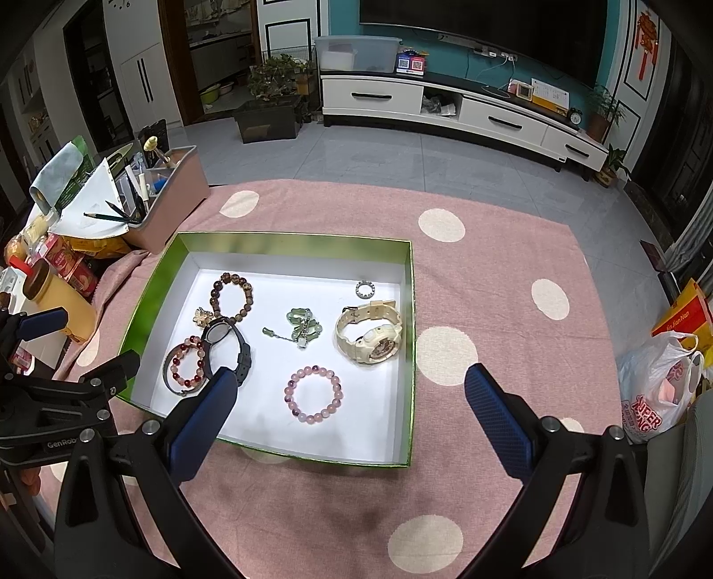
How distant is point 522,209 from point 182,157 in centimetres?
137.9

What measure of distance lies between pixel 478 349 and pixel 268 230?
320 millimetres

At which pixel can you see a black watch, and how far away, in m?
[230,345], 0.277 m

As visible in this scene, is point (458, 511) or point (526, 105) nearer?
point (458, 511)

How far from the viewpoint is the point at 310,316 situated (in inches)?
11.02

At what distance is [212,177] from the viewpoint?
4.129 ft

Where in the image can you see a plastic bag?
[660, 392]

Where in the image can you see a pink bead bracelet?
(314, 394)

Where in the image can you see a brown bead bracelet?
(232, 296)

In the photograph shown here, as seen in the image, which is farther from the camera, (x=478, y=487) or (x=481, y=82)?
(x=481, y=82)

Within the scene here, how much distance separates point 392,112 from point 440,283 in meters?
1.507

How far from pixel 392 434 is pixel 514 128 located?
181.2cm

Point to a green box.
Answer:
(410, 276)

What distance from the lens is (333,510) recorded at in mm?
187

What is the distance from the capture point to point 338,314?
0.300 meters

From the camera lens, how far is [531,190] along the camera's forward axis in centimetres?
123.2

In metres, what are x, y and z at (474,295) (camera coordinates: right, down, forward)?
(0.151, 0.007, 0.316)

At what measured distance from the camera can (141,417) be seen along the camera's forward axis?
0.722ft

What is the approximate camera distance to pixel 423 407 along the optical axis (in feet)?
0.799

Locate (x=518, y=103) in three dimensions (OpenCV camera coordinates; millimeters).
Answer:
(986, -1106, 1123)

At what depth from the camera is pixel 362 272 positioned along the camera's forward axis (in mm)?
309

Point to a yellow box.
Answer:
(682,316)

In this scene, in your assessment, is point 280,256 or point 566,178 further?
point 566,178
